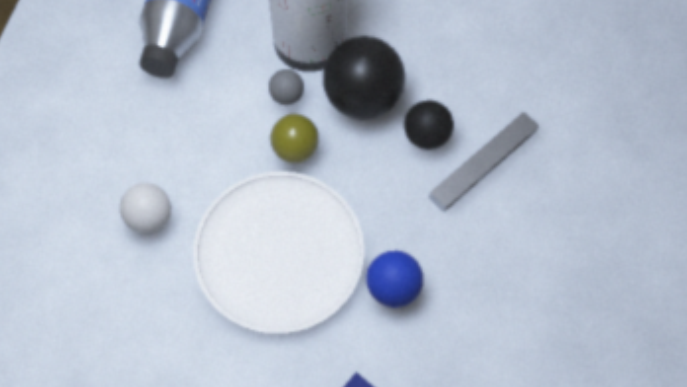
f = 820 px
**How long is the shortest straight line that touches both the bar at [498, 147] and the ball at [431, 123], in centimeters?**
2.1

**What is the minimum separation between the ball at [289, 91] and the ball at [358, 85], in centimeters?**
1.8

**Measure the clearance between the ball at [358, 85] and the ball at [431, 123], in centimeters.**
1.1

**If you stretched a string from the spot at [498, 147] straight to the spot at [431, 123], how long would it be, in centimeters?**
6.3

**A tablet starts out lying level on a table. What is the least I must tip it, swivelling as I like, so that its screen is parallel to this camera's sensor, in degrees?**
23

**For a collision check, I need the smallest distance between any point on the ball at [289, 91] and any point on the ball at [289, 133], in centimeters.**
1.6

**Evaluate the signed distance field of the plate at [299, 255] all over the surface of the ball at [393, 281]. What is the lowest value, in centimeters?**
0.7

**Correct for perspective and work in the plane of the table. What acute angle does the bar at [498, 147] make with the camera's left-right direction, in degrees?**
43

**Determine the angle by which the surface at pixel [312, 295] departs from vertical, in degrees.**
89

